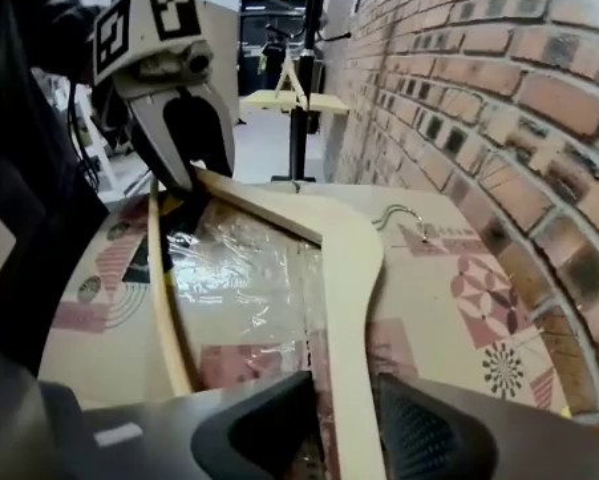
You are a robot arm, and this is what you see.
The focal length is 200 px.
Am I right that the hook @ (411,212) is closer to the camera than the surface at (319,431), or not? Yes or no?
No.
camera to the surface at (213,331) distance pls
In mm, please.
Approx. 103 millimetres.
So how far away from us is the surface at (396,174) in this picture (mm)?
Approx. 479 millimetres.
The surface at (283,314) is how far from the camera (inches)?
Approx. 4.3 inches.
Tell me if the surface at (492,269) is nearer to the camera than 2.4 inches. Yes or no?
No.
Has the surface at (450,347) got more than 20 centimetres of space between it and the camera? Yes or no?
No.
